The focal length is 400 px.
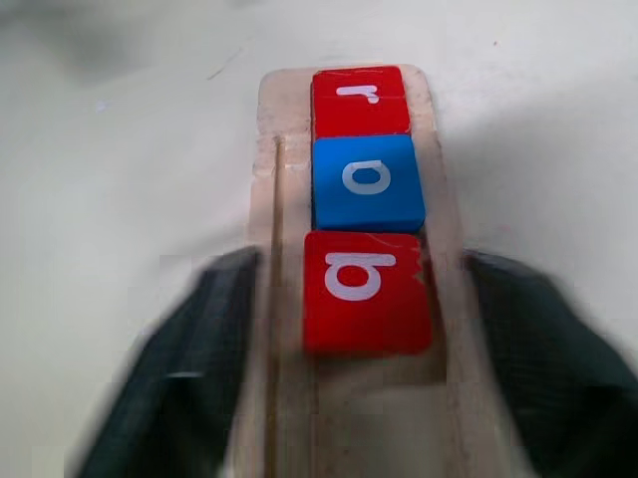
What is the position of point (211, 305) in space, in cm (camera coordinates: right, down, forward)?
(-2.0, 1.3, 7.8)

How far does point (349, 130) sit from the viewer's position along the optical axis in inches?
4.82

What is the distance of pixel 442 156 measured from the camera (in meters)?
0.127

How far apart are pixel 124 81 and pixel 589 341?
0.556 feet

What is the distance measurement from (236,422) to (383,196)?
67 millimetres

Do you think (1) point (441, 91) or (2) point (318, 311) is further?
(1) point (441, 91)

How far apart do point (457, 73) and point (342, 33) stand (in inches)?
1.90

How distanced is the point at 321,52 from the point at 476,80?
0.059m

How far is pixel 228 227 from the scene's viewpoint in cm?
11.9

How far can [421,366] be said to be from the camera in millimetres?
95

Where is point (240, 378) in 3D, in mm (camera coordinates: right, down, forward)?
(-15, 29, 82)

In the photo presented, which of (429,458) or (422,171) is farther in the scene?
(422,171)

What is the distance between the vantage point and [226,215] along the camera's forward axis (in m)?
0.121

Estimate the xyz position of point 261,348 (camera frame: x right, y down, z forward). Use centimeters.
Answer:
(-1.3, 2.8, 10.0)

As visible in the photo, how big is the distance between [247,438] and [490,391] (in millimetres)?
57

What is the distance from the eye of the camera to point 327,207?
0.109 metres

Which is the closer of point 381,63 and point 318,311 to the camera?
point 318,311

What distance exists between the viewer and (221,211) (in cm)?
12.2

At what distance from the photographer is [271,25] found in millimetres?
163

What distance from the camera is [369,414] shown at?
9.2 centimetres

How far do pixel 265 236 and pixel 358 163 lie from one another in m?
0.035
